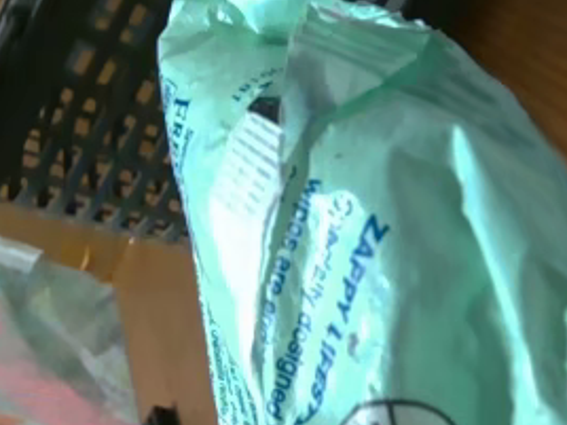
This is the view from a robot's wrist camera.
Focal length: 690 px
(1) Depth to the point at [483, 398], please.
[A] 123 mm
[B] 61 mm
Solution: B
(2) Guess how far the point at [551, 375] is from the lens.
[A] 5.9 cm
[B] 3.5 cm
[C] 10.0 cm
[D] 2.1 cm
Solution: A
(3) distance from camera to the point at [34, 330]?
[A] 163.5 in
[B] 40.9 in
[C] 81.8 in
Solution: B
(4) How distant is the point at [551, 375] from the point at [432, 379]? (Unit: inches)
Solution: 0.4 in.
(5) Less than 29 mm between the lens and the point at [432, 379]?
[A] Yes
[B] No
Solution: B
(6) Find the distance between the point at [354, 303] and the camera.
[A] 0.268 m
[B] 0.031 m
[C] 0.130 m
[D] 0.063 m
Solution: D
